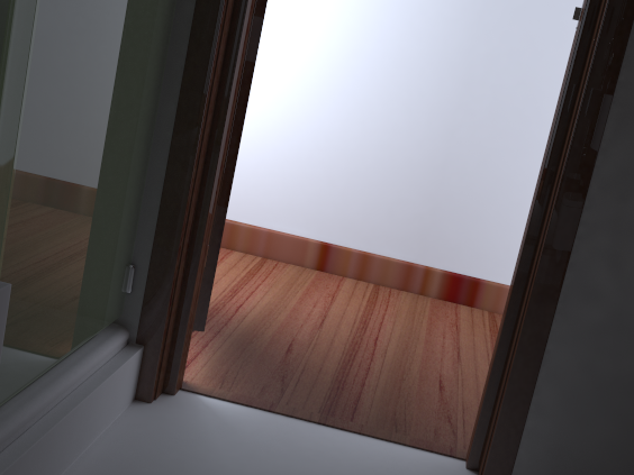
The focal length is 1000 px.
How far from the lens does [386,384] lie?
8.71ft

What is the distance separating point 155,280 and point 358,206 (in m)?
1.61

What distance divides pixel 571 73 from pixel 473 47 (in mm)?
1524

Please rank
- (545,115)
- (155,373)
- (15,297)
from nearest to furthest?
1. (15,297)
2. (155,373)
3. (545,115)

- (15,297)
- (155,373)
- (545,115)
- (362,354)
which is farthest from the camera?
(545,115)

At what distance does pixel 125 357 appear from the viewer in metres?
2.12

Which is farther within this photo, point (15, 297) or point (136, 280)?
point (136, 280)

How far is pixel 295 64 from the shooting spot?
3.63m

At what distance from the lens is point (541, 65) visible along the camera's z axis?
351 centimetres

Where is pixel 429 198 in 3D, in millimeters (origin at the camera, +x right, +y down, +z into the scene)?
(415, -144, 3650)

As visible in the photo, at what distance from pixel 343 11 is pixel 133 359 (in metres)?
1.85

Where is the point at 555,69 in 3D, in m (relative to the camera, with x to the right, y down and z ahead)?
(0.84, -0.59, 3.50)

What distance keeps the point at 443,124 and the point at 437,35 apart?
12.4 inches

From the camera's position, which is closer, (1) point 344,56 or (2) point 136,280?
(2) point 136,280

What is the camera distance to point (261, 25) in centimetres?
222

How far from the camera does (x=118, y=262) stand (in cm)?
208

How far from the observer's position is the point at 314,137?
3673 mm

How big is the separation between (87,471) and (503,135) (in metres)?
2.18

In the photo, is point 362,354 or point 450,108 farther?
point 450,108

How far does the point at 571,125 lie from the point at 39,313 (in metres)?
1.10

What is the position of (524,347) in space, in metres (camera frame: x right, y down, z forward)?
(0.44, 0.23, 2.09)

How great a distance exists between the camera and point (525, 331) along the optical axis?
2078 millimetres

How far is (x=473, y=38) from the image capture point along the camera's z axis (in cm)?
353
